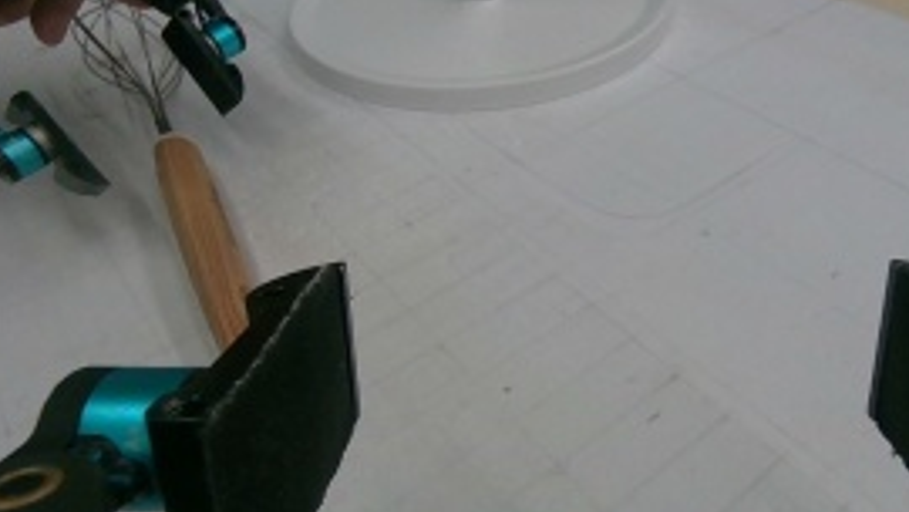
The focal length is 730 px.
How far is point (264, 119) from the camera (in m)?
0.342
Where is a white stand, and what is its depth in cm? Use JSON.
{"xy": [432, 38], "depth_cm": 36.9}
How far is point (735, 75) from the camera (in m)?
0.348
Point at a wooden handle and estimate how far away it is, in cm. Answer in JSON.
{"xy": [220, 271], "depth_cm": 24.0}
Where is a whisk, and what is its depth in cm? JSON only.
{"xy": [129, 58], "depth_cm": 39.6}
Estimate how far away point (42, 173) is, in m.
0.320
